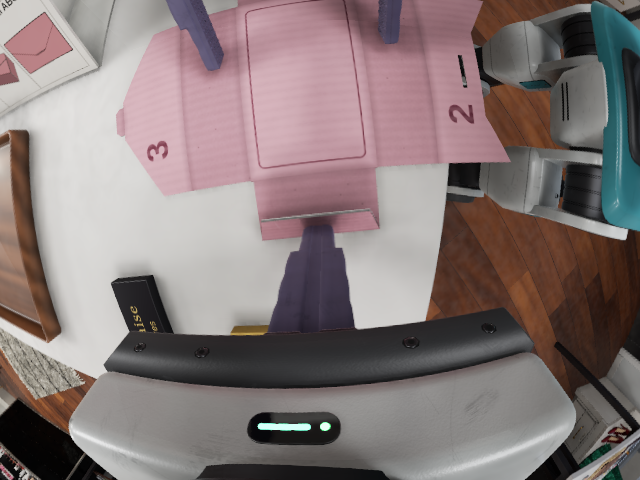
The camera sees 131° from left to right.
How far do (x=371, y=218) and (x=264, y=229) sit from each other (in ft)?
0.257

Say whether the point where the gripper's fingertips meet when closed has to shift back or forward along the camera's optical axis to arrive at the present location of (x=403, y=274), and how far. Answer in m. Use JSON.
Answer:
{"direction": "forward", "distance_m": 0.030}

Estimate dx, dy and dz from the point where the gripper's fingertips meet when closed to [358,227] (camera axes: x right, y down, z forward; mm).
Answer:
(30, -10, 9)

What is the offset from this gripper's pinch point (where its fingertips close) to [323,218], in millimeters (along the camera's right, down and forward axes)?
(3, -15, -17)

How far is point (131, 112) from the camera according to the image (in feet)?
0.668

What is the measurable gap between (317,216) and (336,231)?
0.117 feet

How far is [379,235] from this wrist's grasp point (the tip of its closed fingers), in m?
0.054

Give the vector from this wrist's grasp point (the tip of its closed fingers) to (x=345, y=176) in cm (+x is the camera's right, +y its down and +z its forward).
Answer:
(2.0, -5.0, 0.8)

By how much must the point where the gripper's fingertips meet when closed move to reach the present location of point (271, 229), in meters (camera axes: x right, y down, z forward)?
(-0.035, -0.008, -0.004)

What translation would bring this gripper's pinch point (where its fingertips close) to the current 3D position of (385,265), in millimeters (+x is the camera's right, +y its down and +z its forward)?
(57, 22, 28)

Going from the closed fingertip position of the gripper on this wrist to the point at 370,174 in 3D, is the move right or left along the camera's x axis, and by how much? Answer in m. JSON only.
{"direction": "right", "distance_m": 0.040}

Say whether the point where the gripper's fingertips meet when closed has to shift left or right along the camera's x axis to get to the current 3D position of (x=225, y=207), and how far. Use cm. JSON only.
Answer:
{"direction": "left", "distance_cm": 8.0}

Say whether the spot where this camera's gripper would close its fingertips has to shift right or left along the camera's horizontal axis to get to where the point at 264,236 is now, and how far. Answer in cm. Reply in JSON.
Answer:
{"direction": "left", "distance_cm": 4.4}

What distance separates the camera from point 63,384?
1514mm

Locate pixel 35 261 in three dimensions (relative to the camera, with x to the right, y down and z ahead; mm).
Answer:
(-385, 29, 239)

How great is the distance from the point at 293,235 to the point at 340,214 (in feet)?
0.176

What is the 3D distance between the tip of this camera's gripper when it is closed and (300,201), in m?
0.037

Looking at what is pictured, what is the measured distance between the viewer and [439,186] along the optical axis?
0.217m

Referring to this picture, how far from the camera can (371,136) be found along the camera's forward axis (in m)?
0.207

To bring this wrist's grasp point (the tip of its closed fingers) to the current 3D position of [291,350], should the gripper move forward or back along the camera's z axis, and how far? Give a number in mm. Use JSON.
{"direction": "back", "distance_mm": 137}
